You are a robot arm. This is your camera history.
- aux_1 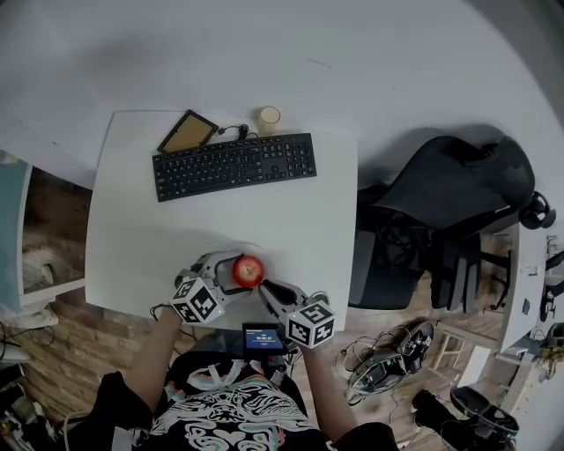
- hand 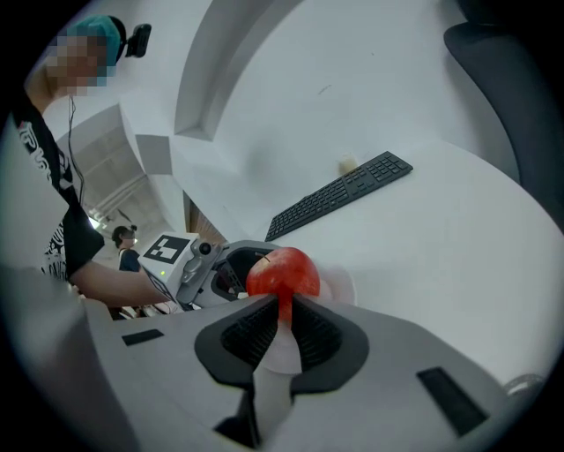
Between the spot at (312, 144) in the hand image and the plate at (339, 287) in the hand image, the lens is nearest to the plate at (339, 287) in the hand image.
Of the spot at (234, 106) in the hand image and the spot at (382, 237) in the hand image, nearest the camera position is the spot at (382, 237) in the hand image.
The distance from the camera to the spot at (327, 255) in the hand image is 21.9 centimetres.
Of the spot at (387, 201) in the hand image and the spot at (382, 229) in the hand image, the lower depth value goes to the spot at (382, 229) in the hand image.
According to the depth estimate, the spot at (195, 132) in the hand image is 59.7 centimetres from the camera.
